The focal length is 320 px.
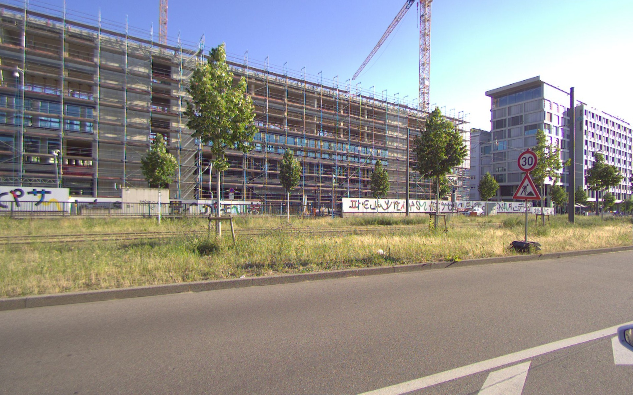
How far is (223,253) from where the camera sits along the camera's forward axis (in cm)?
771

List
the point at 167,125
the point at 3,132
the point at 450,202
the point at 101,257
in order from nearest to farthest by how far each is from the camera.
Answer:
1. the point at 101,257
2. the point at 3,132
3. the point at 167,125
4. the point at 450,202

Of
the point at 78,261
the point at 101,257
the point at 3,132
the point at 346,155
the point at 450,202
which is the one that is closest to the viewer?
the point at 78,261

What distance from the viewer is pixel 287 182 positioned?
90.1ft

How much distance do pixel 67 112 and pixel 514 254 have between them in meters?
43.2

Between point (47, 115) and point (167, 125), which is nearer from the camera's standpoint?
point (47, 115)

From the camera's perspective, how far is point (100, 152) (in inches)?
1470

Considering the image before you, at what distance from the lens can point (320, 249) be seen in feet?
28.9

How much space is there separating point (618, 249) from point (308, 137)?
152 ft

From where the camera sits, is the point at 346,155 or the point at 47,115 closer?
the point at 47,115

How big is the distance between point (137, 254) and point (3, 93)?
126 feet

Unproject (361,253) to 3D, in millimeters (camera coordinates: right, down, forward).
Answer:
(1078, 1310, 8209)

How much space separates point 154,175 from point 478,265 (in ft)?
67.4

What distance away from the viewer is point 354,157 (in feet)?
186

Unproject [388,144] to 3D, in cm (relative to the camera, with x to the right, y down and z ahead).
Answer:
(1293, -986, 5991)

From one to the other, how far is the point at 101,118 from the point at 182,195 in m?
12.0

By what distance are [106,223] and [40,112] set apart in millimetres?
22772

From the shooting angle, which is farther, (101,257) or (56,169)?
(56,169)

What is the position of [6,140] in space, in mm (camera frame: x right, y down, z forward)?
(-31645, -5775, 32859)

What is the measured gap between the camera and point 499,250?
28.7ft

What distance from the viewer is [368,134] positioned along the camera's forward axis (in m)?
65.9

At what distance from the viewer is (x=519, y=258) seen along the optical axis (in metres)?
8.67

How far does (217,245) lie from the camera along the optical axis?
8.74 metres
